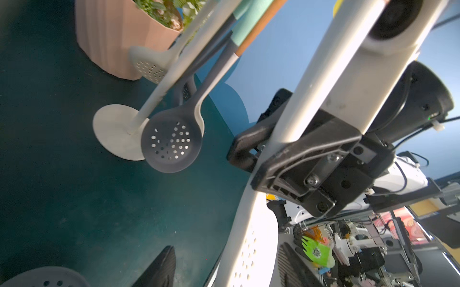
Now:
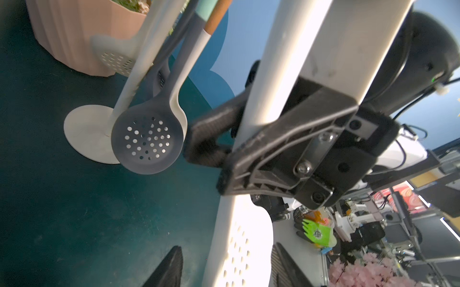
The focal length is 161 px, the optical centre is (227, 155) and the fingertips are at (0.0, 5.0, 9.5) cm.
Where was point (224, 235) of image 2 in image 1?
[243, 227]
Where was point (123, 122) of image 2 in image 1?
[152, 123]
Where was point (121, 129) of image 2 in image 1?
[150, 130]
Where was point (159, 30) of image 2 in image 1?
[193, 49]
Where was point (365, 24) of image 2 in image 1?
[375, 70]
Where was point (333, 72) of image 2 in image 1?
[343, 105]
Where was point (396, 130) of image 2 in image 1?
[391, 158]
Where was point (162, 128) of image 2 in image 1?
[184, 132]
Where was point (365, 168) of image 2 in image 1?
[364, 187]
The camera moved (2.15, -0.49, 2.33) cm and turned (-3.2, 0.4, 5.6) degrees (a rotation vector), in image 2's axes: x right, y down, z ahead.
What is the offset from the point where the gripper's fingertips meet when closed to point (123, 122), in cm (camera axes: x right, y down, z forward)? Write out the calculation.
Same point in image 1: (152, 123)
Lens distortion: small
Without the rotation = (152, 123) rotated by (3.2, -0.4, -5.6) degrees = (147, 121)
Parallax in x = 147 − 123 = 24 px
Pixels from centre = 147 − 227 = -80 px
Depth = (focal length × move right − pixels from centre × move ahead) ÷ parallax = (161 × 2.15 − (-80) × 2.33) ÷ 24 = (346.15 − (-186.4)) ÷ 24 = 532.55 ÷ 24 = 22.2 cm
Right of the camera ≈ -14.4 cm
Down from the camera ≈ -4.3 cm
Offset = (right, down, depth) − fingertips = (-14.4, -4.3, 22.2) − (0.0, 5.0, 9.5) = (-14.4, -9.3, 12.7) cm
Would closing now pinch that exact spot? no
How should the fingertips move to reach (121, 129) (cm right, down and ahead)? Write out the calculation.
Same point in image 1: (150, 130)
Lens distortion: small
Without the rotation = (150, 130) rotated by (3.2, -0.4, -5.6) degrees = (145, 128)
Parallax in x = 145 − 121 = 24 px
Pixels from centre = 145 − 227 = -82 px
Depth = (focal length × move right − pixels from centre × move ahead) ÷ parallax = (161 × 2.15 − (-82) × 2.33) ÷ 24 = (346.15 − (-191.06)) ÷ 24 = 537.21 ÷ 24 = 22.4 cm
Right of the camera ≈ -14.7 cm
Down from the camera ≈ -3.3 cm
Offset = (right, down, depth) − fingertips = (-14.7, -3.3, 22.4) − (0.0, 5.0, 9.5) = (-14.7, -8.3, 12.9) cm
Would closing now pinch that exact spot? no
